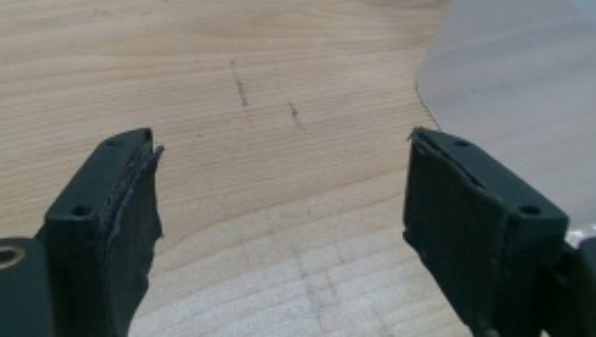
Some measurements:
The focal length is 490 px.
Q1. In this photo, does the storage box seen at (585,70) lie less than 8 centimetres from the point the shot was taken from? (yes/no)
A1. no

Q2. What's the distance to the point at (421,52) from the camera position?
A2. roughly 0.258 metres

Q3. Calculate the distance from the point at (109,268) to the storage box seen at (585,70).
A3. roughly 0.152 metres

